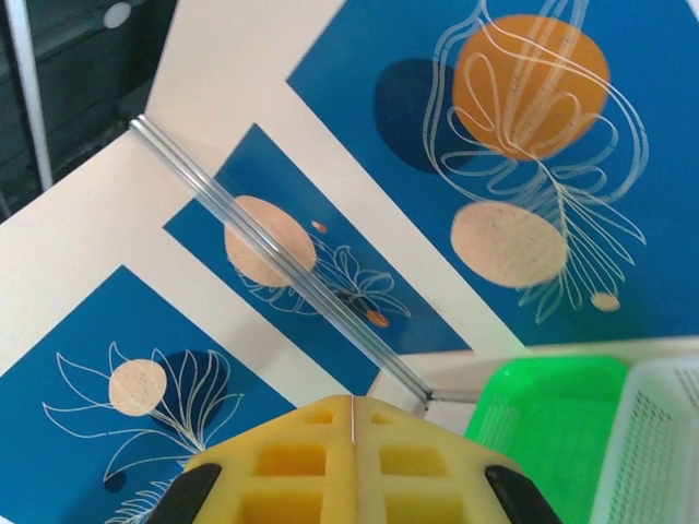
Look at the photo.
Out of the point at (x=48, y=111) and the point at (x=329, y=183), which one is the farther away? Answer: point at (x=48, y=111)
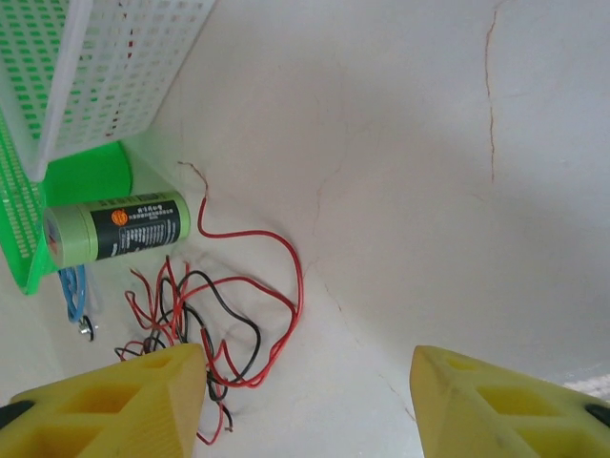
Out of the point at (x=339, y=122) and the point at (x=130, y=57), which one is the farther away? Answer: point at (x=130, y=57)
